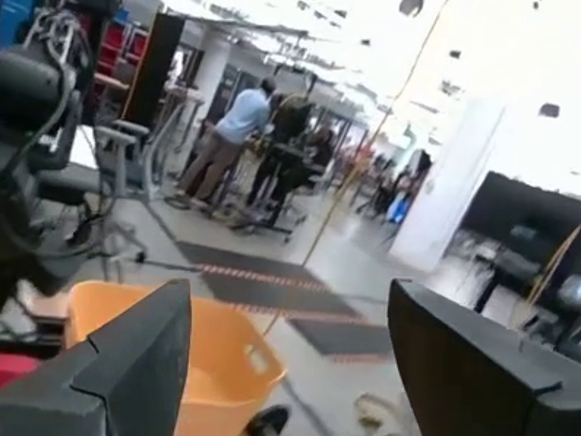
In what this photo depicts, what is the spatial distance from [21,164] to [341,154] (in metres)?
5.317

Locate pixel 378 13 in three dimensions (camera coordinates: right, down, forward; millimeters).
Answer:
(923, -2184, 5183)

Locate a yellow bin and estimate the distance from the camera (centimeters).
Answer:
[208, 357], 73.0 centimeters

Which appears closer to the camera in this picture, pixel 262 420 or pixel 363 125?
pixel 262 420

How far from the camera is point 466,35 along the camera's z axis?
4.846m

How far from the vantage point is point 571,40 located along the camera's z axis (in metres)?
4.253

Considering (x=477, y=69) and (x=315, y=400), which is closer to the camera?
(x=315, y=400)

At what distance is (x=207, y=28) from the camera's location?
5.131 m

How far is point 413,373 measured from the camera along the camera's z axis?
9.4 centimetres

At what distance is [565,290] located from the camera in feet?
9.364

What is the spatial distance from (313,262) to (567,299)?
2.687 metres

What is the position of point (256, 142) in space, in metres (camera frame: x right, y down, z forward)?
(-0.379, -0.821, 5.177)

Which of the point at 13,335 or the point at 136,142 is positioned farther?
the point at 136,142

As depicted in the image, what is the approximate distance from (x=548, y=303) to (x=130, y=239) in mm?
2871

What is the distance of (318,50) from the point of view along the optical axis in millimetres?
5309

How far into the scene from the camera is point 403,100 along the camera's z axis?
5.360 m

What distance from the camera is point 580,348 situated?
3.527m
